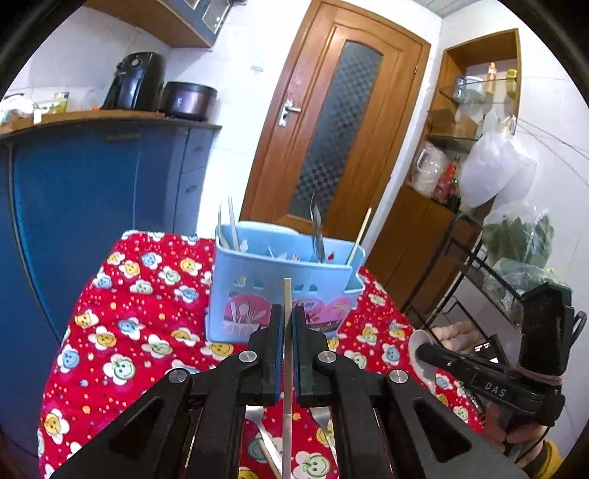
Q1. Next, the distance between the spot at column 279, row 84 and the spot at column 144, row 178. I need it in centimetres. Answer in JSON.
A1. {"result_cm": 97.0}

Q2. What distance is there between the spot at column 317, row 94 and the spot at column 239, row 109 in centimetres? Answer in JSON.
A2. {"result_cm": 48.2}

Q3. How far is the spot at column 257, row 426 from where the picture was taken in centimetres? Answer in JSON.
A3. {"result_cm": 18.0}

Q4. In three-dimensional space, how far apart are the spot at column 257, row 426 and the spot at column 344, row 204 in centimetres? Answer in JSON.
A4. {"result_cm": 143.2}

